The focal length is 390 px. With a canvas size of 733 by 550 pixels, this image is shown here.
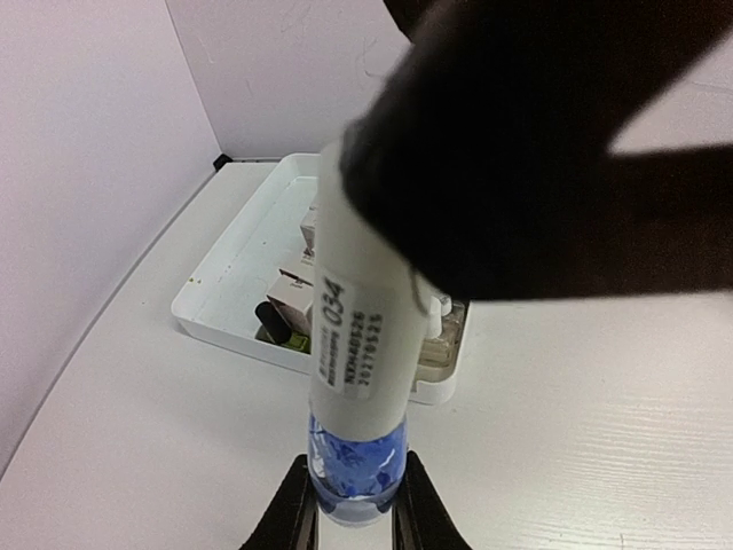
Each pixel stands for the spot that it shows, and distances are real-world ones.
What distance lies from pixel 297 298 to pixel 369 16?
13.35 inches

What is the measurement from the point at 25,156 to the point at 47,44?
132 mm

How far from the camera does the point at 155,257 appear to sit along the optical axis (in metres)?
0.46

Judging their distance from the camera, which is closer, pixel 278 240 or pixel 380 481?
pixel 380 481

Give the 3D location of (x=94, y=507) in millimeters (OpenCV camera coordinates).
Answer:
(-232, 211, 246)

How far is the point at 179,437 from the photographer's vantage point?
0.947 feet

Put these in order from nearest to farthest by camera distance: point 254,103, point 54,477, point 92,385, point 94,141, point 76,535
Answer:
point 76,535 < point 54,477 < point 92,385 < point 94,141 < point 254,103

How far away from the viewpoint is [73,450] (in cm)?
28.6

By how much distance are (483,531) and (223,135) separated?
0.63m

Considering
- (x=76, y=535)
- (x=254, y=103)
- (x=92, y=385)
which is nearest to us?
(x=76, y=535)

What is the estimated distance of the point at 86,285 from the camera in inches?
16.36

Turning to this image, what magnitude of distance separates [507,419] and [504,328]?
0.267 ft

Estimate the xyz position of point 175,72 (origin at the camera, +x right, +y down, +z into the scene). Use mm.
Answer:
(-271, -294, 493)

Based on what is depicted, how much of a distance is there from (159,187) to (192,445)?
1.253 ft

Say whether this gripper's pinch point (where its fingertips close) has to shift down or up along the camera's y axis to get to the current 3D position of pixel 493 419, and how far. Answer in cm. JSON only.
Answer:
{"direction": "down", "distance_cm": 5.8}

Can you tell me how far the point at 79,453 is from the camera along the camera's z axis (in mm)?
285

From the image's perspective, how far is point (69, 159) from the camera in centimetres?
36.4

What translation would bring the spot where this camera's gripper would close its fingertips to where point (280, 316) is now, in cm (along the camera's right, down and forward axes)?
(-5.7, -1.6, 19.6)

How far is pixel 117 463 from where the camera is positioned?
27.6cm

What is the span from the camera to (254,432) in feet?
0.93

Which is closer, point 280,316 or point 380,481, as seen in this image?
point 380,481

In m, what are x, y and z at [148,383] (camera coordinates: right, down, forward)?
(-0.201, 0.111, 0.331)

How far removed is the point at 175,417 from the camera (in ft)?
0.99

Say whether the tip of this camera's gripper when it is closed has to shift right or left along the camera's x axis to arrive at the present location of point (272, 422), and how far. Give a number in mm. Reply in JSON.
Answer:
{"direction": "left", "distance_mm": 66}

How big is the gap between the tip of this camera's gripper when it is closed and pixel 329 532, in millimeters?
183

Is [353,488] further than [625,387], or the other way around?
[625,387]

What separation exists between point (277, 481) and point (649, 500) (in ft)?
0.89
